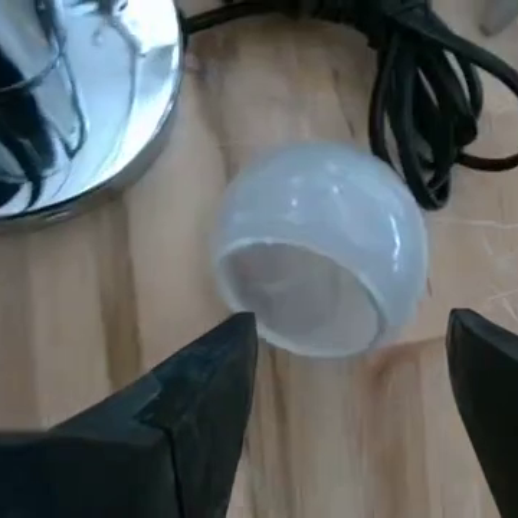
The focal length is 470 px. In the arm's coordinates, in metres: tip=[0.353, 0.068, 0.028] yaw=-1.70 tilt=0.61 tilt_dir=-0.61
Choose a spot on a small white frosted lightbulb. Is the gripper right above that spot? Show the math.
Small white frosted lightbulb: pixel (320, 266)
Where the gripper would land: (338, 338)
Offset right in the picture ≈ -0.008 m
Offset up in the picture ≈ 0.017 m
Picture right, in the arm's axes = (cos(yaw), sin(yaw)) = (cos(-1.70), sin(-1.70)) = (-0.129, -0.992)
Picture up, in the arm's axes = (-sin(yaw), cos(yaw)) = (0.992, -0.129)
Move = offset right · picture right + offset up · picture up = -0.008 · (-0.129, -0.992) + 0.017 · (0.992, -0.129) = (0.018, 0.006) m
Target = tip + move = (0.353, 0.068) + (0.018, 0.006) = (0.371, 0.074) m
Distance to move = √(0.018² + 0.006²) = 0.019 m
Lined up (within 0.02 m)? 0.019 < 0.02, so yes
